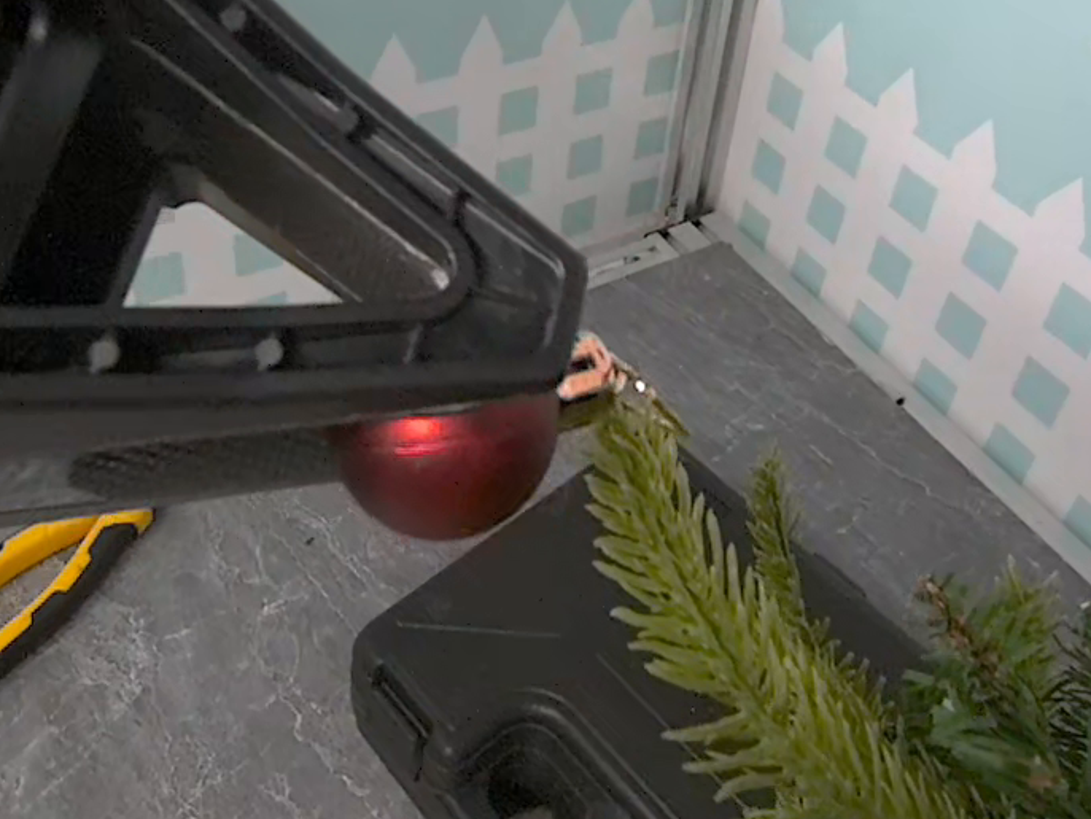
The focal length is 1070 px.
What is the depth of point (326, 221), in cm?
13.3
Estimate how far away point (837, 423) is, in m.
0.646
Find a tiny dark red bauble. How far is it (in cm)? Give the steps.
Position in the image: (436, 476)
Opposite edges: (350, 491), (552, 456)
Apparent span = √((552 - 350)² + (491 - 456)²) = 205 px
Actual span ≈ 2.4 cm
Distance = focal length · actual span / apparent span = 1070 · 2.4 / 205 = 12.5 cm
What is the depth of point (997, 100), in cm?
59.1
